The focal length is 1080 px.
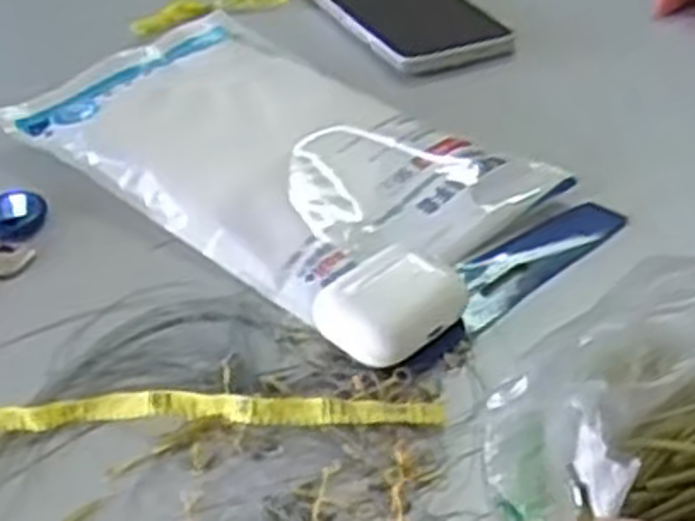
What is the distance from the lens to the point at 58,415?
0.40 m

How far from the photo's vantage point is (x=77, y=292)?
0.47 m

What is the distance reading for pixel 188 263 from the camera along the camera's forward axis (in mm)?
473

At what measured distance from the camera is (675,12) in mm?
677

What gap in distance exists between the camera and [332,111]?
0.54m

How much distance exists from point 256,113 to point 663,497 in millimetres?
282

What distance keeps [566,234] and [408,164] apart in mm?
80

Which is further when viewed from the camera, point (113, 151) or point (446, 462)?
point (113, 151)

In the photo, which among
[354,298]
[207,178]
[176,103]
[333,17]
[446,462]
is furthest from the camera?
[333,17]

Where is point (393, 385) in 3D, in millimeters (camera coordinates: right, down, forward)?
(17, 47, 405)

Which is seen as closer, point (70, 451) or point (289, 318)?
point (70, 451)

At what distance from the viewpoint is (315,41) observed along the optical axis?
24.15 inches

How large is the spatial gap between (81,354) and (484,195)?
18.9 cm

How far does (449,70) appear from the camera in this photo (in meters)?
0.61

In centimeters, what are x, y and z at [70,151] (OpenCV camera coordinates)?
(-13.2, -5.2, 53.3)

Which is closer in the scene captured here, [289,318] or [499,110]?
[289,318]

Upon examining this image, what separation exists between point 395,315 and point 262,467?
0.254 feet

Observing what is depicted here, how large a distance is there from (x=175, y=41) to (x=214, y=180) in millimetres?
144

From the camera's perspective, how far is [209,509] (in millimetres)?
365

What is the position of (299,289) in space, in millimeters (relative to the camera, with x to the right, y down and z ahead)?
(-20, 12, 451)

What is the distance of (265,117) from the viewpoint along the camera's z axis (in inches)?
20.85

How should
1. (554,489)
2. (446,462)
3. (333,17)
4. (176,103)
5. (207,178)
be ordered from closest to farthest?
(554,489), (446,462), (207,178), (176,103), (333,17)

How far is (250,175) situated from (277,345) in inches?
3.89
